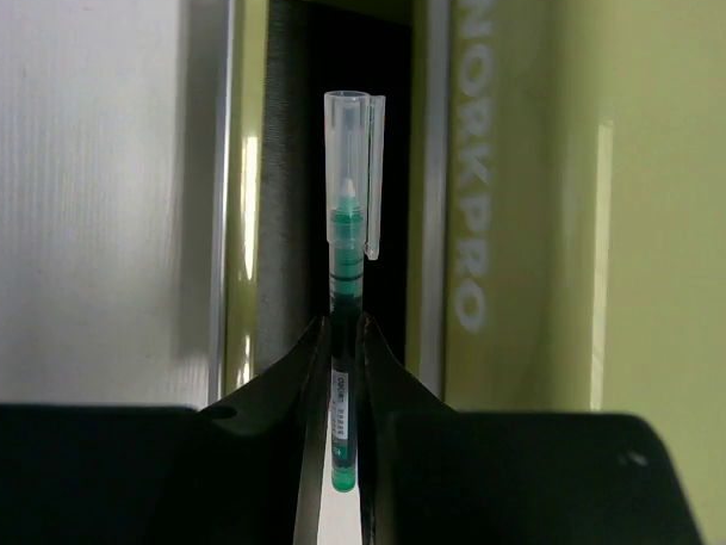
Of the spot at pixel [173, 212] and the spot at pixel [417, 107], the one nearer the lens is the spot at pixel [417, 107].
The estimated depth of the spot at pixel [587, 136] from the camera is 12.8 cm.
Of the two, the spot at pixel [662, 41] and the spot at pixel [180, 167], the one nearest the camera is the spot at pixel [662, 41].
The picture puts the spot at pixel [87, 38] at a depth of 25.2 cm.
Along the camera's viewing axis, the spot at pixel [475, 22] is 16.6 cm out.
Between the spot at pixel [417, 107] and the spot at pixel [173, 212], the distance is 15.4 cm.
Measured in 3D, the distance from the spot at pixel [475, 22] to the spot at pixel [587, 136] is 6.8 cm.
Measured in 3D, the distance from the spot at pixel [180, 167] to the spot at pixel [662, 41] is 24.0 cm.
